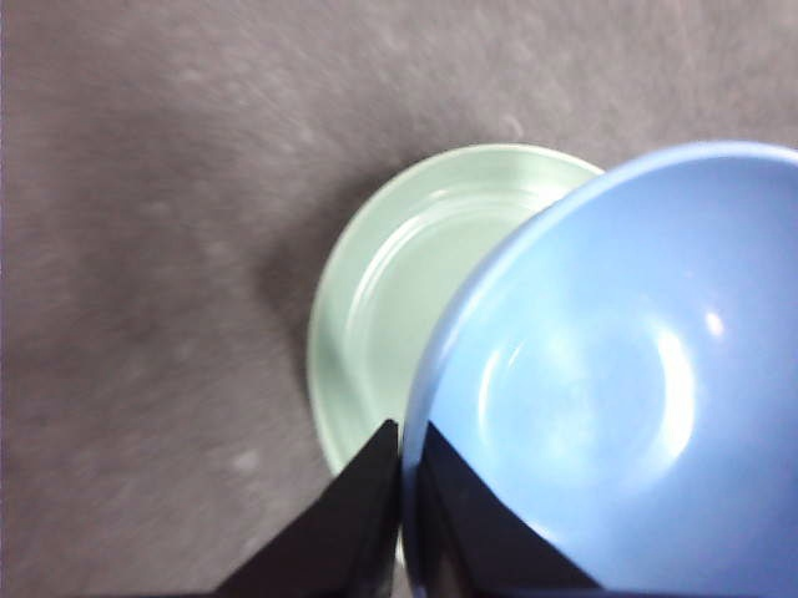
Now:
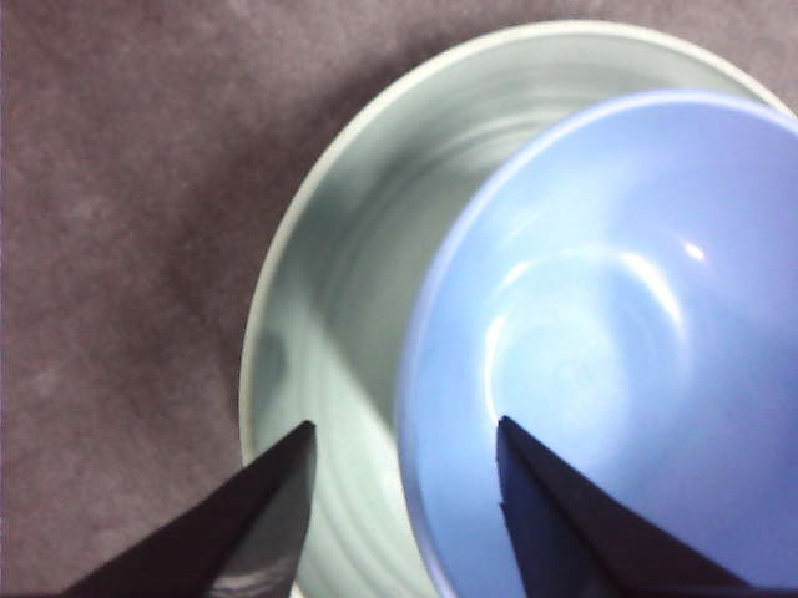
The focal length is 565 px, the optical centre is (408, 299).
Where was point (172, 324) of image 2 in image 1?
[254, 324]
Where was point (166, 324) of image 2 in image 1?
[250, 324]
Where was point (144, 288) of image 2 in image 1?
[237, 301]
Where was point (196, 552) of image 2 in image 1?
on the gripper
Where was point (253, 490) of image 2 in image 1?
on the gripper
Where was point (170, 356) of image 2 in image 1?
[251, 344]
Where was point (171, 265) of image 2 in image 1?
[254, 288]
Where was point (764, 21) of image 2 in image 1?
[630, 144]
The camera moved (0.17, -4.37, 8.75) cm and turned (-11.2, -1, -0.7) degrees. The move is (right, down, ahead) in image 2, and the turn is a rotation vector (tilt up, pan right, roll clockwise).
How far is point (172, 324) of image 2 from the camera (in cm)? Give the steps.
Match in image 1: (254, 324)
Lens distortion: small
Without the rotation = (254, 324) rotated by (11.2, 1, 0.7) degrees = (263, 211)
Shift in y = 211 - 324 = -113 px
Pixels from centre = 211 - 299 = -88 px
Depth = (focal length * move down - pixels from centre * move ahead) / shift = (565 * (-4.37) - (-88) * 8.75) / (-113) = (-2469.05 - (-770)) / (-113) = -1699.05 / (-113) = 15.0 cm
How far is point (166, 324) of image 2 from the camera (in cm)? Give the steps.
Match in image 1: (250, 324)
Lens distortion: small
Without the rotation = (250, 324) rotated by (11.2, 1, 0.7) degrees = (259, 211)
Shift in y = 211 - 324 = -113 px
Pixels from centre = 211 - 299 = -88 px
Depth = (focal length * move down - pixels from centre * move ahead) / shift = (565 * (-4.37) - (-88) * 8.75) / (-113) = (-2469.05 - (-770)) / (-113) = -1699.05 / (-113) = 15.0 cm
